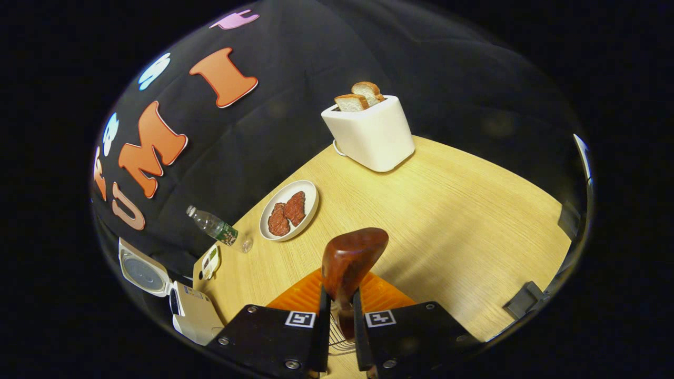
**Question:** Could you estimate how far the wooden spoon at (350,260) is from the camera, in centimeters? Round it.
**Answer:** That's 8 cm.

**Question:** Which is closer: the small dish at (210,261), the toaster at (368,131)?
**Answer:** Should be the toaster.

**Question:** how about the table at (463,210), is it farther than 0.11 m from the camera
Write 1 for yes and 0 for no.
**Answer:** 1

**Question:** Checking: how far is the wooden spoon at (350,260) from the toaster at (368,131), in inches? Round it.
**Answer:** The distance is about 10 in.

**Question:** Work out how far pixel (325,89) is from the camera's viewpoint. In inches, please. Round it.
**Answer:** That's 19 in.

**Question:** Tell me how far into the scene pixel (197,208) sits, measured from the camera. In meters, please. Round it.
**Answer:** Pixel (197,208) sits about 0.50 m away.

